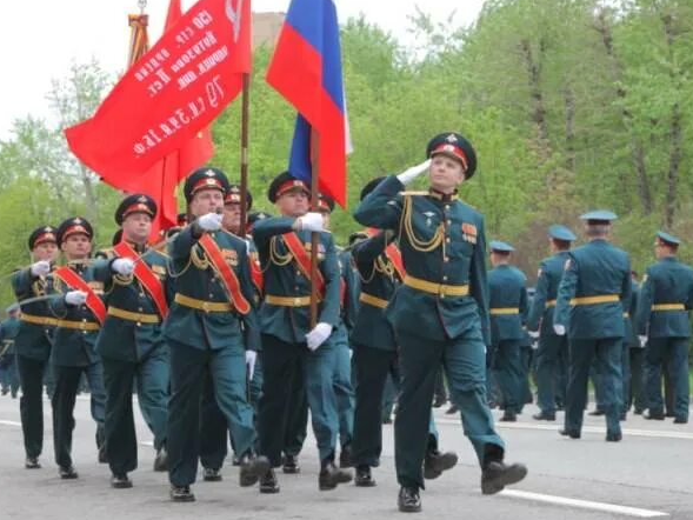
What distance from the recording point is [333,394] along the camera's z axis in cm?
1208

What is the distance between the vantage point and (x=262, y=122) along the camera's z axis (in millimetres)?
52426

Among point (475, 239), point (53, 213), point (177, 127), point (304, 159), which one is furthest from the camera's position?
point (53, 213)

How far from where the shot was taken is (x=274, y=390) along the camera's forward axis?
1186 centimetres

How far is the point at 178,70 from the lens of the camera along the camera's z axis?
1419 cm

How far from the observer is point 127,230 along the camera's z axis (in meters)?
13.2

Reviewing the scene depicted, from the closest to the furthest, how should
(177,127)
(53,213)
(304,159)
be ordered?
1. (304,159)
2. (177,127)
3. (53,213)

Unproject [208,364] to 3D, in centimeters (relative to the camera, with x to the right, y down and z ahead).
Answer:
(-91, 69, 1144)

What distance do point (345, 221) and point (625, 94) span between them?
9.11 m

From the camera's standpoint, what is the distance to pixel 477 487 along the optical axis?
1136 cm

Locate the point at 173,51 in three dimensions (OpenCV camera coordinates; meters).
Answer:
(-1.42, -1.71, 14.17)

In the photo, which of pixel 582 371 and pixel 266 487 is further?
pixel 582 371

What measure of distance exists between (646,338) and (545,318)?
1622 mm

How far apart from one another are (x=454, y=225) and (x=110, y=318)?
3.66 metres

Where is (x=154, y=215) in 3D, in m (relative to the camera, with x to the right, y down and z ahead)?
(-1.47, -0.34, 13.25)

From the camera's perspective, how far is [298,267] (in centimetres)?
1188

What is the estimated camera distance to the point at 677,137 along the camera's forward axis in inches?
1882

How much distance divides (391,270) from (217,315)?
162 centimetres

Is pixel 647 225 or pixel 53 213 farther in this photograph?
pixel 53 213

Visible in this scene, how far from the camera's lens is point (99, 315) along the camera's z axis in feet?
44.4

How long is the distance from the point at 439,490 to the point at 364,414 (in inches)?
27.0

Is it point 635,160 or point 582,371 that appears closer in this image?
point 582,371

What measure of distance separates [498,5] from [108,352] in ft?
133
